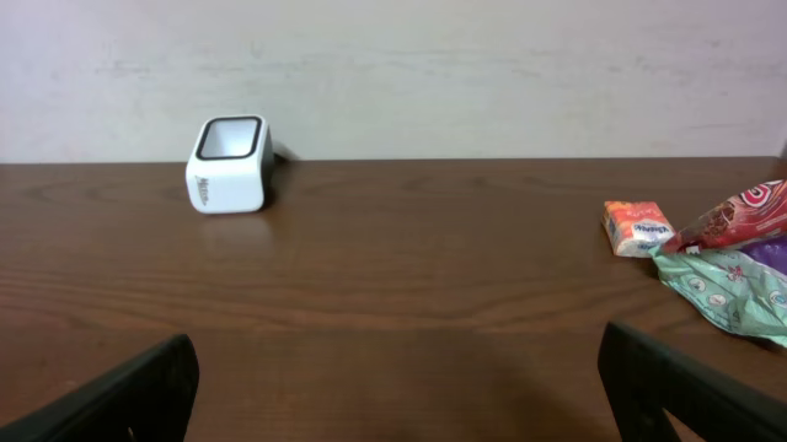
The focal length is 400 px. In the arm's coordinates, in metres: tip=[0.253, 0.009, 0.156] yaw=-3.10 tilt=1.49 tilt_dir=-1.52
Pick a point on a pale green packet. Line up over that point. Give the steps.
Pale green packet: pixel (733, 287)
Going straight down, the gripper lands: below the picture
Error right in the picture ≈ 0.264 m
Error up in the picture ≈ 0.182 m
Picture right, in the arm's axes = (cos(yaw), sin(yaw)) = (cos(-3.10), sin(-3.10)) = (-0.999, -0.042)
Picture up, in the arm's axes = (-sin(yaw), cos(yaw)) = (0.042, -0.999)
Move = error right · picture right + error up · picture up = 0.264 · (-0.999, -0.042) + 0.182 · (0.042, -0.999) = (-0.256, -0.193) m
New position = tip + move = (0.253, 0.009) + (-0.256, -0.193) = (-0.003, -0.184) m
Distance to move = √((-0.256)² + (-0.193)²) = 0.321 m
Lined up to begin with (within 0.02 m)? 0.321 ≥ 0.02, so no
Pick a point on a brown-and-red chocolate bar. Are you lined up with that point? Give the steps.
Brown-and-red chocolate bar: pixel (747, 219)
Going straight down, the gripper lands: below the picture
Error right in the picture ≈ 0.280 m
Error up in the picture ≈ 0.213 m
Picture right, in the arm's axes = (cos(yaw), sin(yaw)) = (cos(-3.10), sin(-3.10)) = (-0.999, -0.042)
Picture up, in the arm's axes = (-sin(yaw), cos(yaw)) = (0.042, -0.999)
Move = error right · picture right + error up · picture up = 0.280 · (-0.999, -0.042) + 0.213 · (0.042, -0.999) = (-0.271, -0.225) m
New position = tip + move = (0.253, 0.009) + (-0.271, -0.225) = (-0.018, -0.216) m
Distance to move = √((-0.271)² + (-0.225)²) = 0.352 m
Lined up (within 0.02 m)? 0.352 ≥ 0.02, so no
